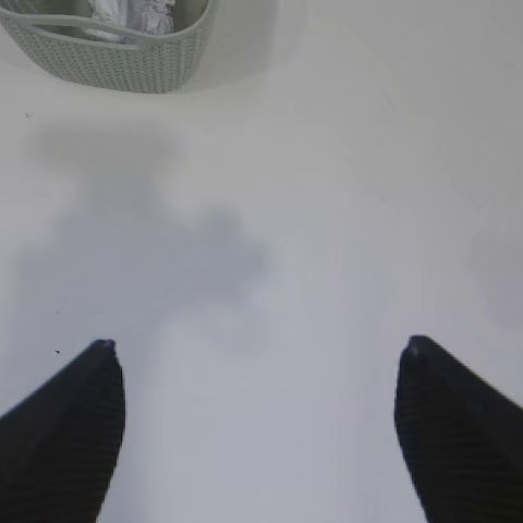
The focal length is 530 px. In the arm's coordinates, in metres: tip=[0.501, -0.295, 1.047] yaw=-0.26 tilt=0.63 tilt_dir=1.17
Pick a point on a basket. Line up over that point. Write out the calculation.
Basket: at (150, 62)
Where the gripper would land: (216, 348)
Offset right in the image ≈ -0.046 m
Offset up in the image ≈ 0.193 m
Image right, in the arm's axes = (cos(yaw), sin(yaw)) = (cos(-0.26), sin(-0.26)) = (0.966, -0.257)
Image up, in the arm's axes = (-sin(yaw), cos(yaw)) = (0.257, 0.966)
Move = offset right × image right + offset up × image up = -0.046 × (0.966, -0.257) + 0.193 × (0.257, 0.966) = (0.005, 0.198) m
Goal = tip + move = (0.501, -0.295) + (0.005, 0.198) = (0.506, -0.097) m
Distance to move = √(0.005² + 0.198²) = 0.198 m
Lined up before the move (within 0.02 m)? 0.198 ≥ 0.02, so no
